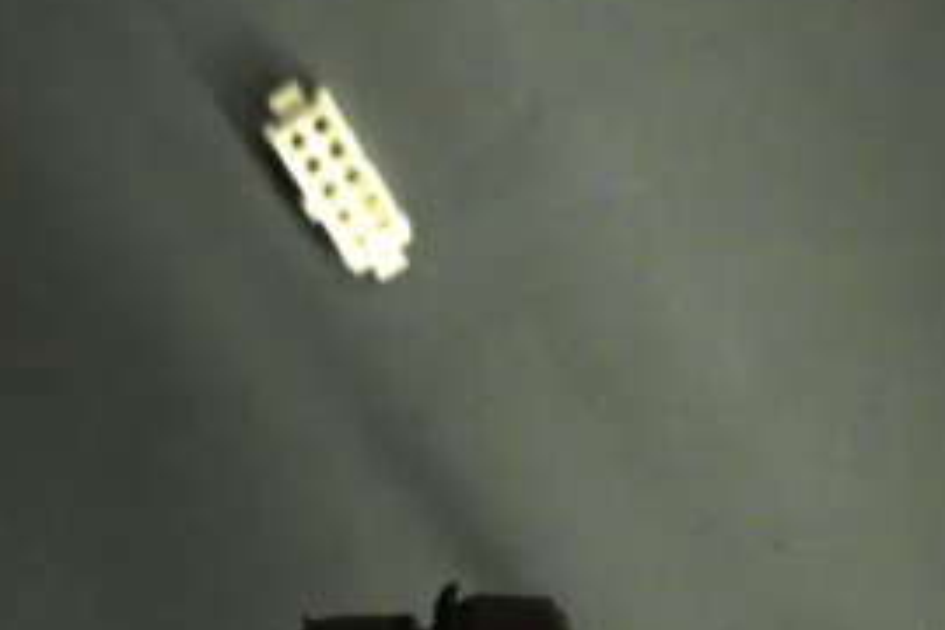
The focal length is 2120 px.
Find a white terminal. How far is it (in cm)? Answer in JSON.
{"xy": [344, 194], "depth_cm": 30.3}
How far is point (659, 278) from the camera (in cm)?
31.6
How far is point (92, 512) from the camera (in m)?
0.311
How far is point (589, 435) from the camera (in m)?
0.320
